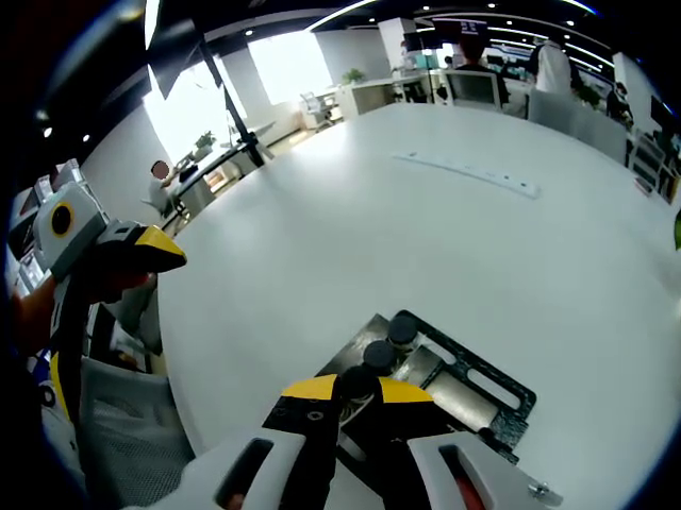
Input: What's the front-to-back distance from the spot at pixel x=446, y=299 to the spot at pixel x=278, y=227, relative to the camera, in inches?
Output: 6.2
Input: How far off is the spot at pixel x=343, y=95 from whoever took this picture, in inches?
Output: 117.0
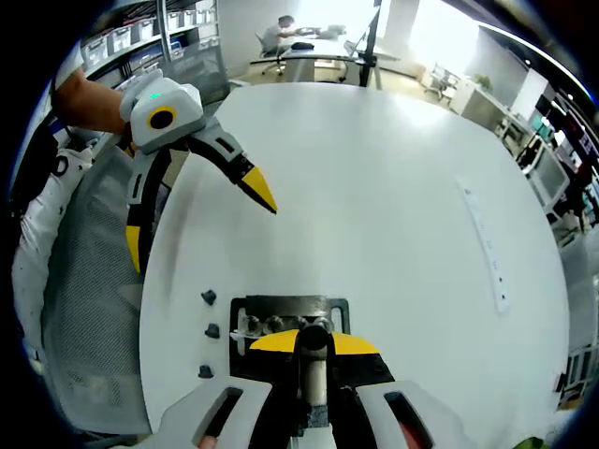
Input: What's the front-to-back distance from the spot at pixel x=229, y=101 to the spot at pixel x=412, y=88, relative to the camera, in inches?
Output: 82.9
Input: How far off is the spot at pixel x=330, y=202 from whoever took this picture, in inches?
Output: 11.4
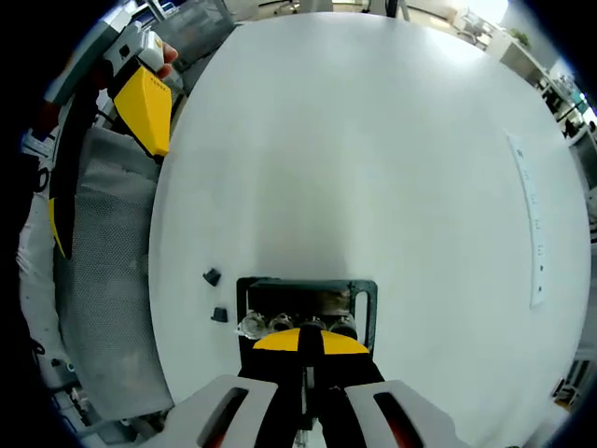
Input: What's the front-to-back distance from the spot at pixel x=372, y=125 to the spot at pixel x=174, y=97, relative to the camera, in inches?
Output: 34.9
Input: How far off is the spot at pixel x=290, y=193 from whoever took this picture, in inches?
Output: 7.9
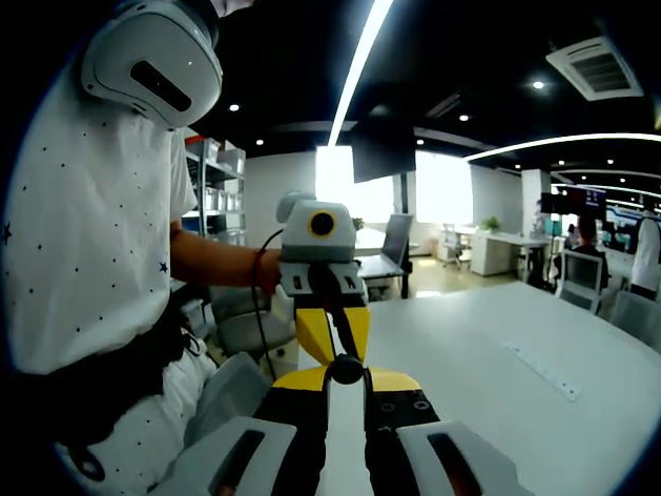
Input: How far off is the spot at pixel x=260, y=238 from whoever took this picture, in inches?
Output: 179.3
